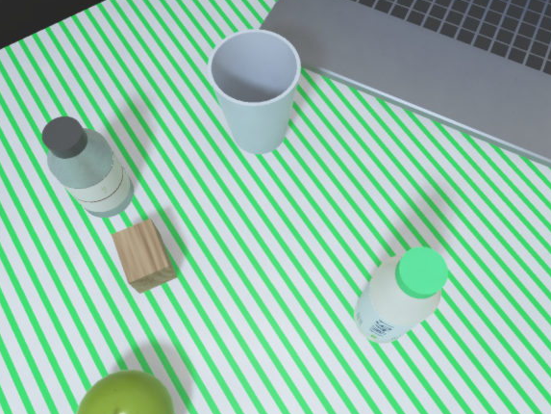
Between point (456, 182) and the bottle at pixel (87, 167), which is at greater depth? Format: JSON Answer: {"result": "point (456, 182)"}
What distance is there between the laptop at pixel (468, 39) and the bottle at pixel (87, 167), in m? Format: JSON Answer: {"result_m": 0.409}
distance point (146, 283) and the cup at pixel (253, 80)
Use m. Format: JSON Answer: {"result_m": 0.211}
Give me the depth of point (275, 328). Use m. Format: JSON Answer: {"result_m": 0.454}
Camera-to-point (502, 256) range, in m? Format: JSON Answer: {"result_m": 0.476}
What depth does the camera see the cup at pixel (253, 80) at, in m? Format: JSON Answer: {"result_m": 0.497}
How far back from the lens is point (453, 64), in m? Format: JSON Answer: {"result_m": 0.542}
